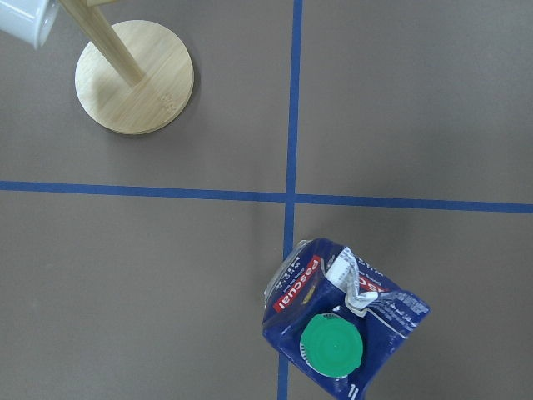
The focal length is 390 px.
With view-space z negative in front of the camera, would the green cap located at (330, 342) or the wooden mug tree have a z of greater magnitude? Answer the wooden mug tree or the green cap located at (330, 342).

the wooden mug tree

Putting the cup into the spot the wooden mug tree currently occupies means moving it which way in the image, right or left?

right

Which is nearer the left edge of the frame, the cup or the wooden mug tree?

the cup

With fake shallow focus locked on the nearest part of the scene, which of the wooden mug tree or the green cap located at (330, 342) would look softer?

the wooden mug tree

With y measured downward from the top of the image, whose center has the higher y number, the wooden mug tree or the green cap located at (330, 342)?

the green cap

